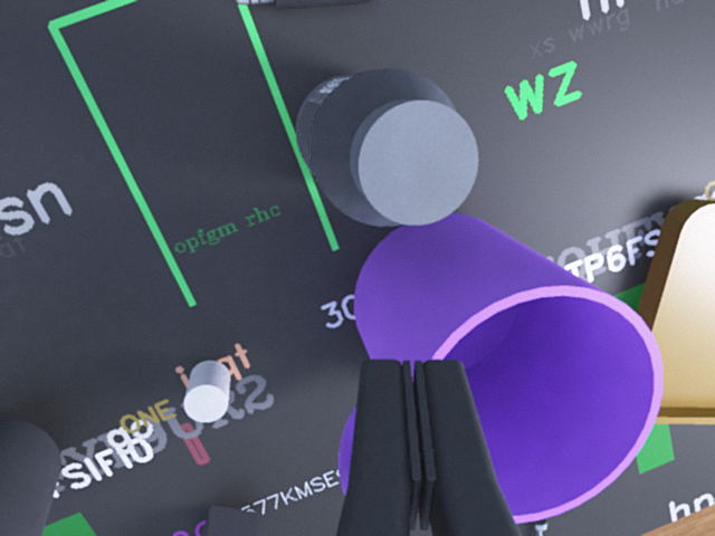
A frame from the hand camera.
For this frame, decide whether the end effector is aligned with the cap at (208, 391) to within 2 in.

No

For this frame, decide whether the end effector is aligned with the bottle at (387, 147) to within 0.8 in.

No

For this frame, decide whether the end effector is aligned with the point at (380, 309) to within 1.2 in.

No

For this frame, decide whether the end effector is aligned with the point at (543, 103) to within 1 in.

No

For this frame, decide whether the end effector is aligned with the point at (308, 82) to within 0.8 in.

No

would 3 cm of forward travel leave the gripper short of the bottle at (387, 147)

Yes

